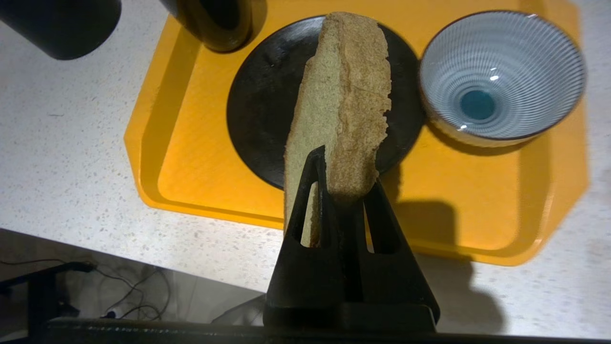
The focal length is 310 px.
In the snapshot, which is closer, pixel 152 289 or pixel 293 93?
pixel 293 93

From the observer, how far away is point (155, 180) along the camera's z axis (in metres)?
0.333

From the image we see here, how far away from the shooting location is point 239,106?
322 millimetres

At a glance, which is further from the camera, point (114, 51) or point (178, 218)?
point (114, 51)

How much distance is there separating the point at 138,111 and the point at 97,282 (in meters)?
1.173

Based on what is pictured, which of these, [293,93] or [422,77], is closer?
[422,77]

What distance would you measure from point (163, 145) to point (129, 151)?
3.4 cm

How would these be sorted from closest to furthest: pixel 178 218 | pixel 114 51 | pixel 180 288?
pixel 178 218 → pixel 114 51 → pixel 180 288

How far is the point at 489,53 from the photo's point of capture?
266 millimetres

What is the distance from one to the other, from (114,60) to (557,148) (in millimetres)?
498

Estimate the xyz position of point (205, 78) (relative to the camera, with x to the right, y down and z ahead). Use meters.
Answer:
(-0.116, -0.109, 0.362)

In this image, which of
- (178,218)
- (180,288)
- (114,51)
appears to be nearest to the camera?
(178,218)

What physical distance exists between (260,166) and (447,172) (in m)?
0.173

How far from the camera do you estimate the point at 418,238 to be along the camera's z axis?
0.268 m

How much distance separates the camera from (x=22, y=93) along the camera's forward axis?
1.396 feet

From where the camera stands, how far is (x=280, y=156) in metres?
0.302

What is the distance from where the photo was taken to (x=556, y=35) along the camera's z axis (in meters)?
0.238

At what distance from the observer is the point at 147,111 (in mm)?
331

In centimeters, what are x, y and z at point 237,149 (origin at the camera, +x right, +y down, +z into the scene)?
(-6.7, -2.1, 30.5)

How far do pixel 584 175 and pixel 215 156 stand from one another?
322 mm

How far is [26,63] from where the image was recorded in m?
0.442

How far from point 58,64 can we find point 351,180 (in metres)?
0.511

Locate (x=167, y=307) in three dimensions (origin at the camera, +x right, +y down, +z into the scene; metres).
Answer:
(-0.497, 0.493, 1.115)
